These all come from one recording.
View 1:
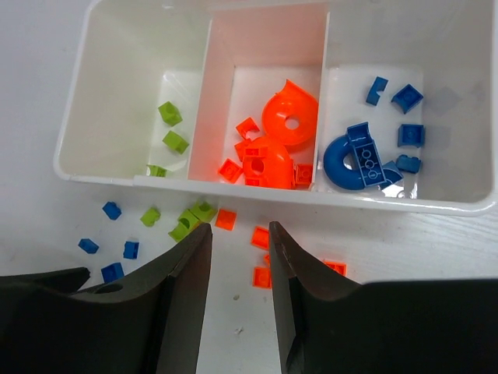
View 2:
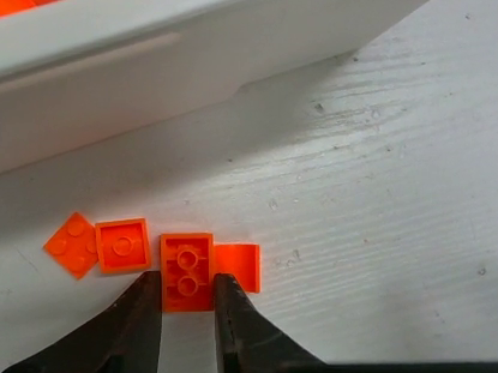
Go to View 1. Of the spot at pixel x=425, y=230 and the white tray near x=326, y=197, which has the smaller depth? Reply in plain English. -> Of the spot at pixel x=425, y=230 and the white tray near x=326, y=197, the shallower in depth is the white tray near x=326, y=197.
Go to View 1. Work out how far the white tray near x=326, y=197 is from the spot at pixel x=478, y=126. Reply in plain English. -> The real-world distance between the white tray near x=326, y=197 and the spot at pixel x=478, y=126 is approximately 8.8 centimetres.
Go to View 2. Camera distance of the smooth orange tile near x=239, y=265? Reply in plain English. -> In camera coordinates, the smooth orange tile near x=239, y=265 has a depth of 15.3 centimetres.
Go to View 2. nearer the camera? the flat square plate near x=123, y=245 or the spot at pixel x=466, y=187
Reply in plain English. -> Between the flat square plate near x=123, y=245 and the spot at pixel x=466, y=187, the one more in the foreground is the flat square plate near x=123, y=245.
